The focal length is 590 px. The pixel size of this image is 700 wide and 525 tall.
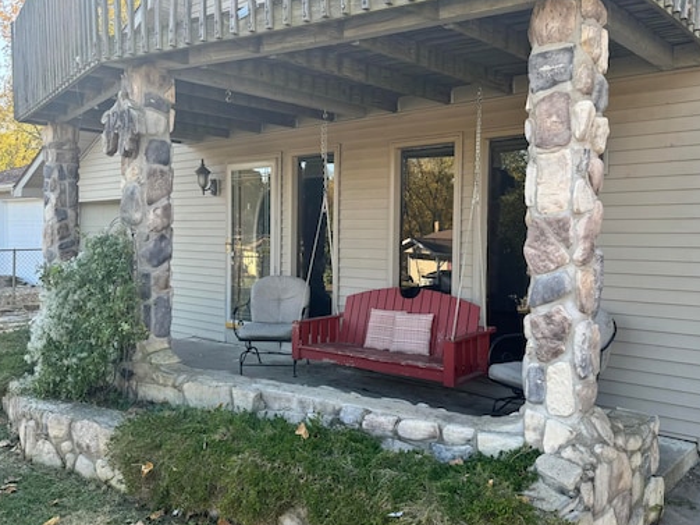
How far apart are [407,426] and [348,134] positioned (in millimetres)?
3507

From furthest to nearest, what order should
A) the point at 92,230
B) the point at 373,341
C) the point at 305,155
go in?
1. the point at 92,230
2. the point at 305,155
3. the point at 373,341

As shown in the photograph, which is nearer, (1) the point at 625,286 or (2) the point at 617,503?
(2) the point at 617,503

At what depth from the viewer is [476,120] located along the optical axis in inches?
189

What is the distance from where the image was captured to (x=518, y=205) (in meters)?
4.73

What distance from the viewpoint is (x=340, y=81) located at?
16.0 feet

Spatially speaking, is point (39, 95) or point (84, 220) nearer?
point (39, 95)

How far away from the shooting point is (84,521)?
3099mm

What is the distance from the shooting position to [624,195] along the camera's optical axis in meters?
3.97

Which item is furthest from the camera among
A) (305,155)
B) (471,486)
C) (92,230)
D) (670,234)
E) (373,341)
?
(92,230)

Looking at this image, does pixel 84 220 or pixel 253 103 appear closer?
pixel 253 103

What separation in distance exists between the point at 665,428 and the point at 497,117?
2.58 metres

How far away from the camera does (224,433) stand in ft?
10.4

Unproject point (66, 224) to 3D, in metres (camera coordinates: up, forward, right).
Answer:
(0.40, 6.35, -2.96)

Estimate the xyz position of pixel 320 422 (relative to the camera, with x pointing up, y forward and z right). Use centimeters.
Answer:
(-86, 322, -15)

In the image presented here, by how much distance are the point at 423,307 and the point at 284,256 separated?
212cm

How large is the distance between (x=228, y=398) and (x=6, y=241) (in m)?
13.3

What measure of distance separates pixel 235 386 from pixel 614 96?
3.17 metres

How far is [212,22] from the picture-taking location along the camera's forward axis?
3435mm

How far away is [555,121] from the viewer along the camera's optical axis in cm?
250

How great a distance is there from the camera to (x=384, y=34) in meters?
2.95

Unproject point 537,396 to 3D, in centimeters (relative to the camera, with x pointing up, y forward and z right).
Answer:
(-59, 259, 83)

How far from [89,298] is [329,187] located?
107 inches
